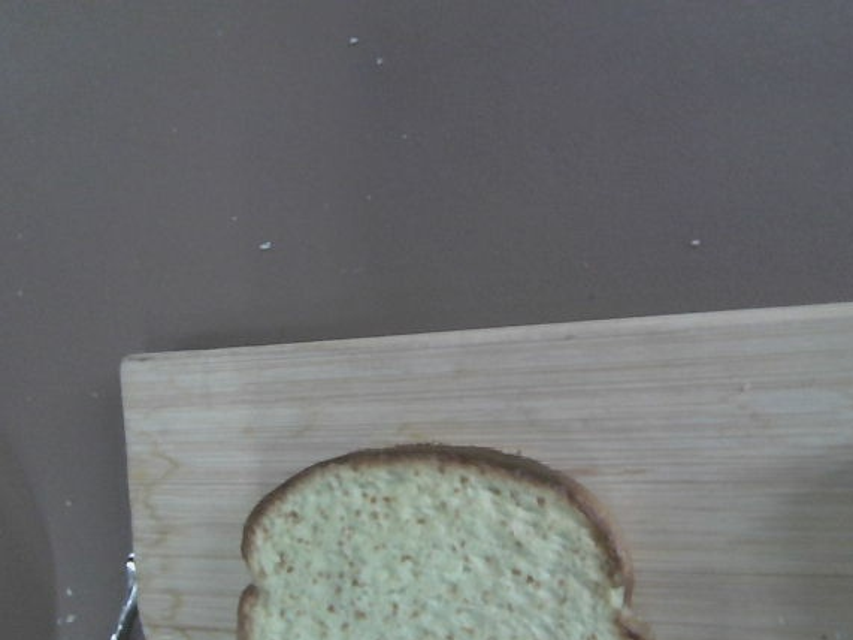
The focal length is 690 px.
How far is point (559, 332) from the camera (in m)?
0.183
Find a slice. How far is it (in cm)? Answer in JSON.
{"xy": [433, 579], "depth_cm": 17.7}
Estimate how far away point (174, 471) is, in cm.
21.5
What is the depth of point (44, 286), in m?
0.250
